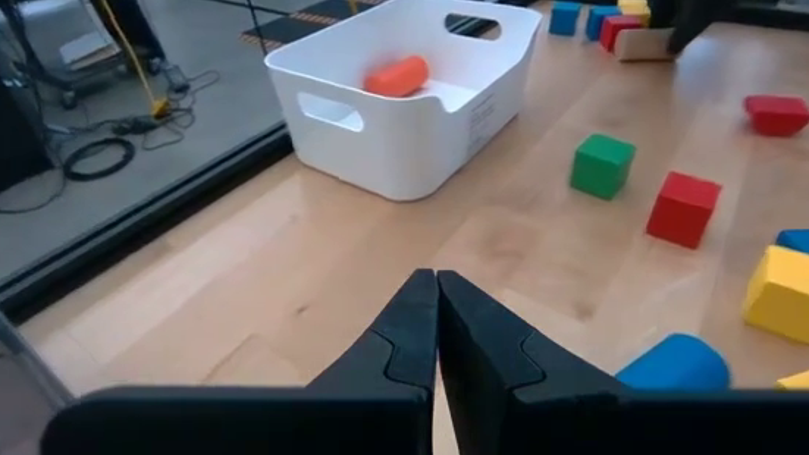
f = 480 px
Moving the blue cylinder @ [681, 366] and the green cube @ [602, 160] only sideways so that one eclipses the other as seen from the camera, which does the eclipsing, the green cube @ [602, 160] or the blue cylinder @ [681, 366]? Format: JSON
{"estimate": "the blue cylinder"}
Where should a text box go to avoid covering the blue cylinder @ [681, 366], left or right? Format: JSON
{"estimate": "left"}
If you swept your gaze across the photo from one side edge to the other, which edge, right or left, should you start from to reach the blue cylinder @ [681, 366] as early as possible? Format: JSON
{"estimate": "right"}
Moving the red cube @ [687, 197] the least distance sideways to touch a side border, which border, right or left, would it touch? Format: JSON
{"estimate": "right"}
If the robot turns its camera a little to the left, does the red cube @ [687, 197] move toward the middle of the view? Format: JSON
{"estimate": "no"}
